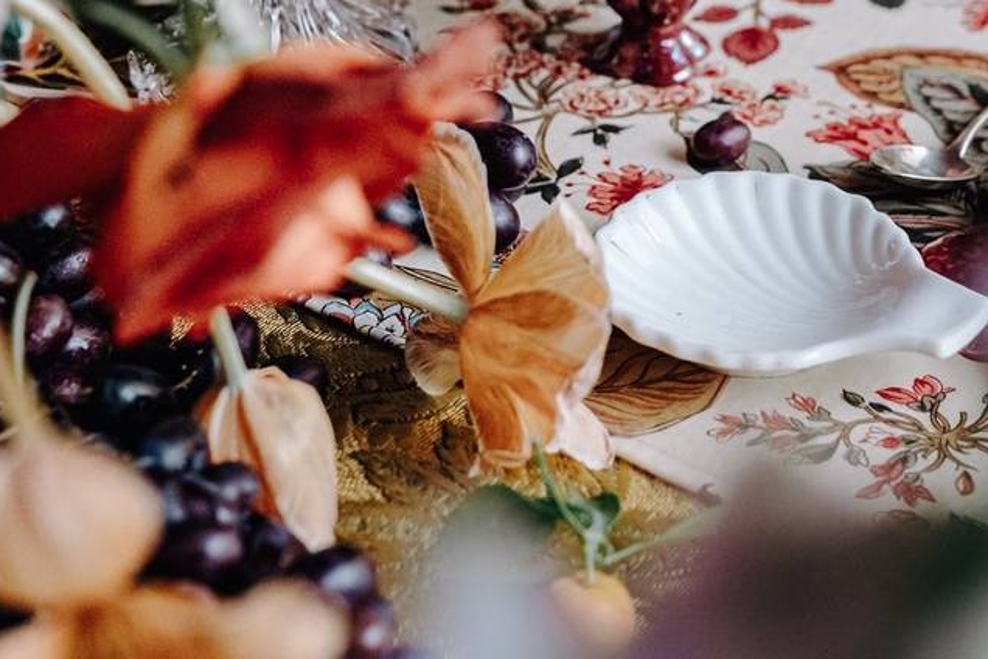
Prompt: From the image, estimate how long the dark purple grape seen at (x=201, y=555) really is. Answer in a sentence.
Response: The physical length of the dark purple grape seen at (x=201, y=555) comes to roughly 2.2 centimeters.

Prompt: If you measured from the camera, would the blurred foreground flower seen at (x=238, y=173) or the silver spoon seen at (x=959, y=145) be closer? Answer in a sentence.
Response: Weighing the blurred foreground flower seen at (x=238, y=173) against the silver spoon seen at (x=959, y=145) for camera distance, the nearer is the blurred foreground flower.

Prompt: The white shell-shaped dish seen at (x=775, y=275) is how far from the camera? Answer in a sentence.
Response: From where the picture was taken, the white shell-shaped dish seen at (x=775, y=275) is about 70.6 centimeters away.

